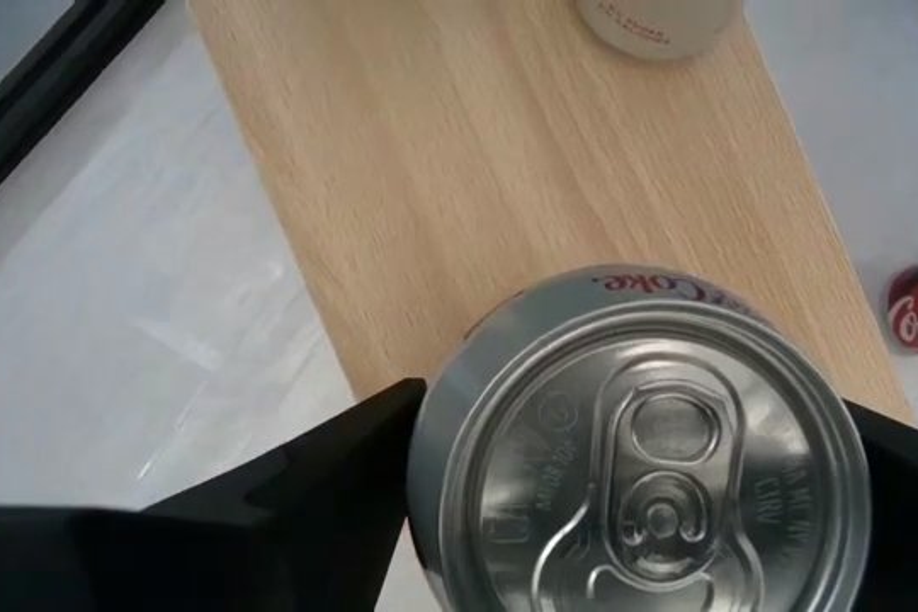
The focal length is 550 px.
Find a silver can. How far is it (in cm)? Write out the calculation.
Pixel: (638, 475)
Edge pixels: (413, 438), (857, 438)
Size in pixels = 857 - 413 = 444 px
Physical size ≈ 6.2 cm
Distance from the camera = focal length * physical size / size in pixels = 550 * 6.2 / 444 = 7.7 cm
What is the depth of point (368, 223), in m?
0.189
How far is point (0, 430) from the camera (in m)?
0.289
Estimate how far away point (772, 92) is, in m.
0.223
